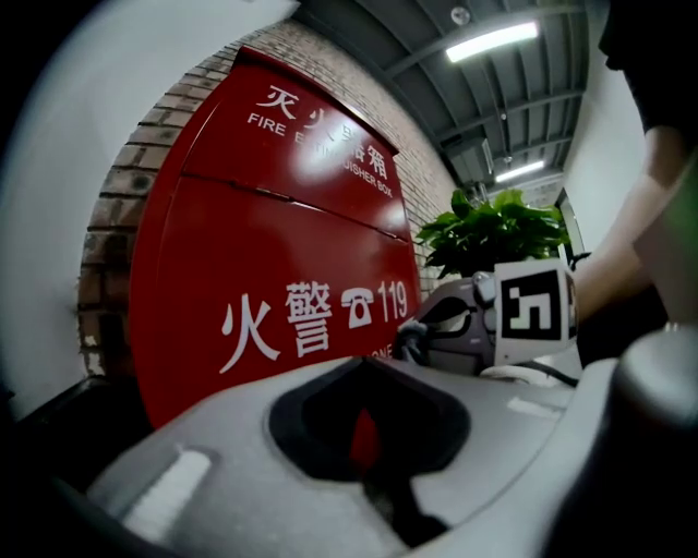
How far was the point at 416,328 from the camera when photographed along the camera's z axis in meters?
0.198

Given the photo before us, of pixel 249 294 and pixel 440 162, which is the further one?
pixel 440 162

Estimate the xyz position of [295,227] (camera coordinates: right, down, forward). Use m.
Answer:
(-0.051, -0.042, 0.133)

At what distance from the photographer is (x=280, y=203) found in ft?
0.412

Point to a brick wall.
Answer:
(116, 207)

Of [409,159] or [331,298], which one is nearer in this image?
[331,298]

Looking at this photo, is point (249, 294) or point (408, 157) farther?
point (408, 157)

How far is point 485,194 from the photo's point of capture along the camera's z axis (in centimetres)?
317.6

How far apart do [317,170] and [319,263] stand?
0.344ft

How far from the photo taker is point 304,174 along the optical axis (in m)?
0.146

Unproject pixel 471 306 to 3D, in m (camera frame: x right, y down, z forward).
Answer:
(0.132, 0.034, 0.163)

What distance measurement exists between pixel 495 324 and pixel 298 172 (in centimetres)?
24.2

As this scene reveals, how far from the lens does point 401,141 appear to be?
3.298 feet

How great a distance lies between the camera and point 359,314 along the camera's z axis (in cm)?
17.1

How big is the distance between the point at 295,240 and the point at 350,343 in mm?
110

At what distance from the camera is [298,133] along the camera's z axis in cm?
14.5

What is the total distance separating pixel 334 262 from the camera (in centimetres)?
15.8

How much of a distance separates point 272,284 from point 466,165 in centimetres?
367.2
